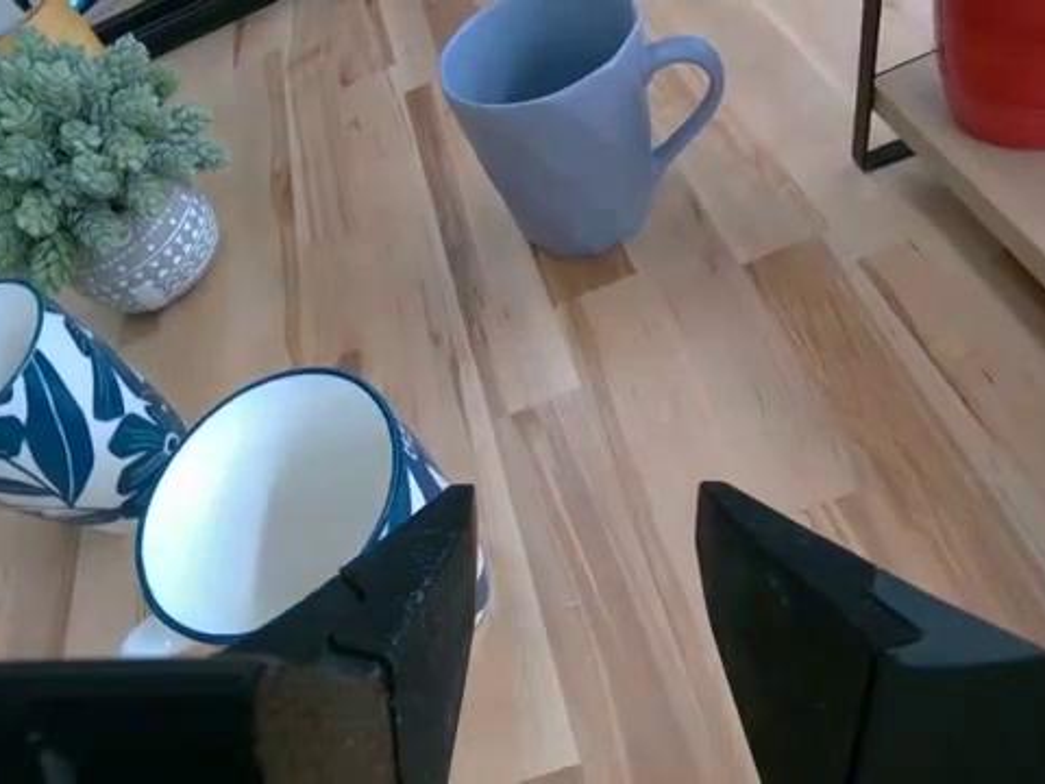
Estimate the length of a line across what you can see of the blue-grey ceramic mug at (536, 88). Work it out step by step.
Physical size ≈ 11.2 cm
Endpoints: (455, 37), (662, 169)
Apparent size = √((662 − 455)² + (169 − 37)²) = 246 px
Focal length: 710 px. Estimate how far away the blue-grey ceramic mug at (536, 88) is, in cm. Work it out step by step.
Depth = focal length × physical size ÷ apparent size = 710 × 11.2 ÷ 246 = 32.3 cm
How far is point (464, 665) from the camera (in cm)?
9.2
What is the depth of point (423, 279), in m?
0.382
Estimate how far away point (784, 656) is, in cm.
7.7
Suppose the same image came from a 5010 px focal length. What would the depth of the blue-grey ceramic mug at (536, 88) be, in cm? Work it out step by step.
Depth = focal length × physical size ÷ apparent size = 5010 × 11.2 ÷ 246 = 228.1 cm
